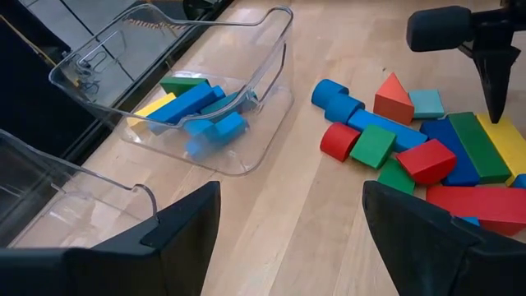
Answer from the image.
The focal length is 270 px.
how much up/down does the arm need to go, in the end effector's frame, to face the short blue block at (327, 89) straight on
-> 0.7 in up.
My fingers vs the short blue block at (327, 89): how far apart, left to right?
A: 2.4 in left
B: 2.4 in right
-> B
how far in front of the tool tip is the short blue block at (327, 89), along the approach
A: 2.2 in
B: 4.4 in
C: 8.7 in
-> C
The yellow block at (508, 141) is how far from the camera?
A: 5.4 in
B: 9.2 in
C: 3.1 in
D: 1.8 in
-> B
